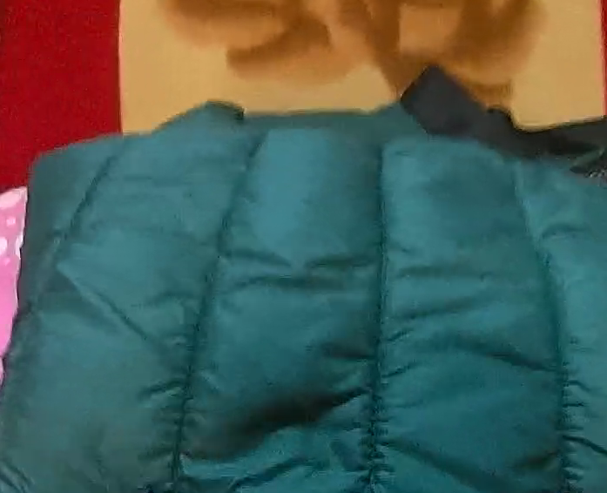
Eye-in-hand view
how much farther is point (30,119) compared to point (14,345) Roughly 15.3 centimetres.
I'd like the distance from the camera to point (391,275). Estimated at 14.4 centimetres.
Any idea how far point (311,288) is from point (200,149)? I get 8.0 centimetres.
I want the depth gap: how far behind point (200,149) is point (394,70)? Roughly 7.5 centimetres.
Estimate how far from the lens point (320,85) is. Somewhere near 27.1 centimetres.
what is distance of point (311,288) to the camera Maybe 14.0 centimetres.
